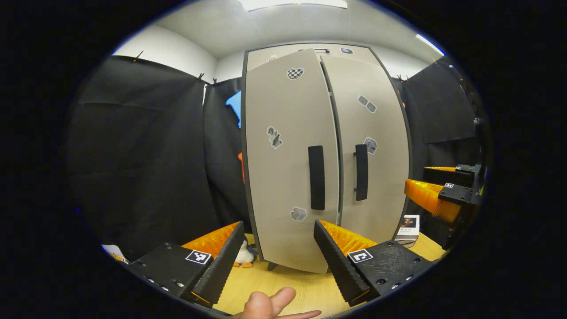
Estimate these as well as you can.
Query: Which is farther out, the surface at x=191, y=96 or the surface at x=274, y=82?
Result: the surface at x=191, y=96
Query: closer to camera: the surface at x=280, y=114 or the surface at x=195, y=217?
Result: the surface at x=280, y=114
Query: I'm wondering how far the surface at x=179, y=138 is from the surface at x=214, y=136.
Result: 25.6 centimetres
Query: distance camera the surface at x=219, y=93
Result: 93.7 centimetres
